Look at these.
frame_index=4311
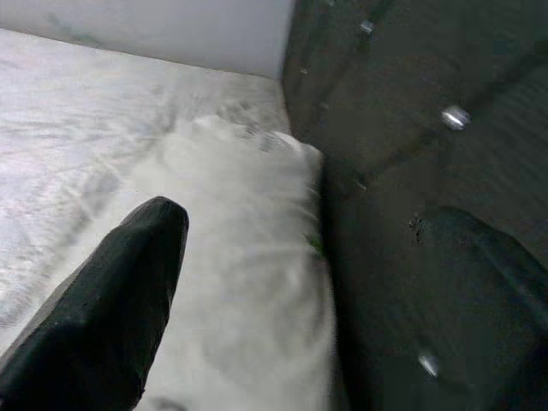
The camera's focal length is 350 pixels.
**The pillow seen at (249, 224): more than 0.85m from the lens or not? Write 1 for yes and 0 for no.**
0

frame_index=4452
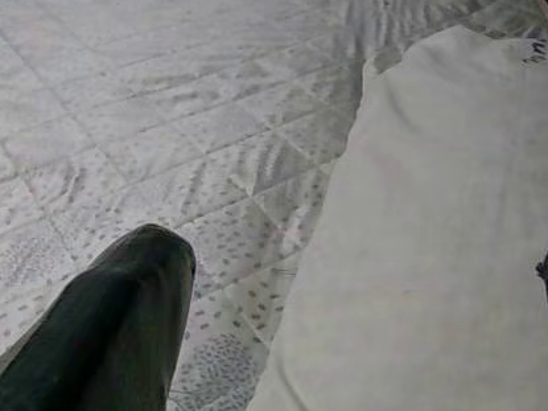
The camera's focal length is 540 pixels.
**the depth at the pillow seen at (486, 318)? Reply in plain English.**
Depth: 0.279m.

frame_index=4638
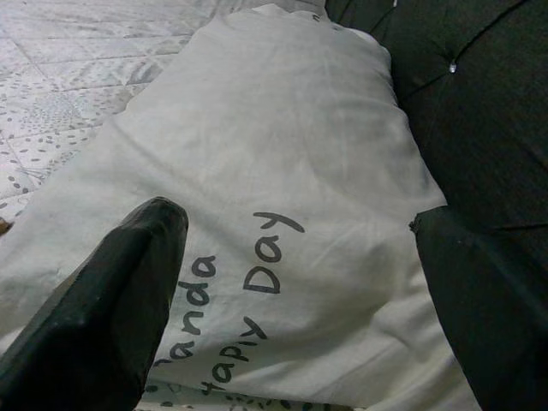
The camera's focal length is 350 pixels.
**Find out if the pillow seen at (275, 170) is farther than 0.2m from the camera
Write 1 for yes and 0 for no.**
1

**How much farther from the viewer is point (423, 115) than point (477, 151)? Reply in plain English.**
Around 0.116m, I think.

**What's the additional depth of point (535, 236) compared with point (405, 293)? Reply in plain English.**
0.080m.

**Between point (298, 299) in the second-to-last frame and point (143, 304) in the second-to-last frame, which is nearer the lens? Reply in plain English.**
Point (143, 304) in the second-to-last frame is closer.

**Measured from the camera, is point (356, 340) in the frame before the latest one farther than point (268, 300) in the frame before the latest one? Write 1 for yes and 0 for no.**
0

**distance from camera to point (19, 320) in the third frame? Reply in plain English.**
The depth is 0.237m.

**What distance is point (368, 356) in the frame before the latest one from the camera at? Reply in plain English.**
0.291m, roughly.

